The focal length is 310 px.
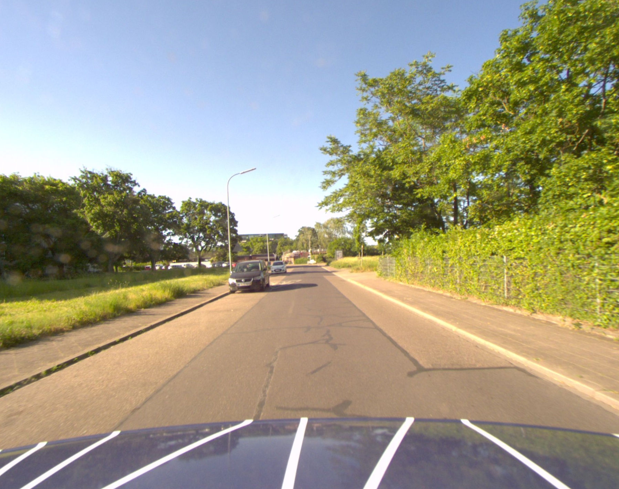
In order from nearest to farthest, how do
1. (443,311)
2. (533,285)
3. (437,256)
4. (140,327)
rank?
(533,285) → (140,327) → (443,311) → (437,256)

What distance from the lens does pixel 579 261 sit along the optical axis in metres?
5.90

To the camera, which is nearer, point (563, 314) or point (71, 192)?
point (563, 314)

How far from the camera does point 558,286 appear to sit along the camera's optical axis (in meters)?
6.38

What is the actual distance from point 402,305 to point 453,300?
6.19 ft

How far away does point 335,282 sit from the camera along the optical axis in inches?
826

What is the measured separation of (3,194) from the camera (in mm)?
34823

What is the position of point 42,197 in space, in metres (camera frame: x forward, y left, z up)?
(37.41, 32.07, 5.60)

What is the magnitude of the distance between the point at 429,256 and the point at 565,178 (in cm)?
505

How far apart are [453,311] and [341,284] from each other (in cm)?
1107

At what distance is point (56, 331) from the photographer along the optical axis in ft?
23.6

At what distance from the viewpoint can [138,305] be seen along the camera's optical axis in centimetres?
1073

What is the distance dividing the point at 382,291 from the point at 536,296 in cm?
764

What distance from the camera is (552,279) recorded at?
6.44 meters

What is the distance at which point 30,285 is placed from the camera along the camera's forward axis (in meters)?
15.5

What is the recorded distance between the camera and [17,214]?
37705 mm

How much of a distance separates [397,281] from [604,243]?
1207 centimetres

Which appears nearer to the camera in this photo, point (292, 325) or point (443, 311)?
point (292, 325)

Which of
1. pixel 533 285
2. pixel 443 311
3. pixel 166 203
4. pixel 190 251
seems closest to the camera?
pixel 533 285

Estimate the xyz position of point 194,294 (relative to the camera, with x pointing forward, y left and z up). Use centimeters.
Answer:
(1525, 571, -251)

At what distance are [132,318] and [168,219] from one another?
2179 inches

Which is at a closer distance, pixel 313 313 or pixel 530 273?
pixel 530 273

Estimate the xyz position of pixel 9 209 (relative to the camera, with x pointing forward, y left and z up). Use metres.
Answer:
(35.34, 34.22, 3.97)
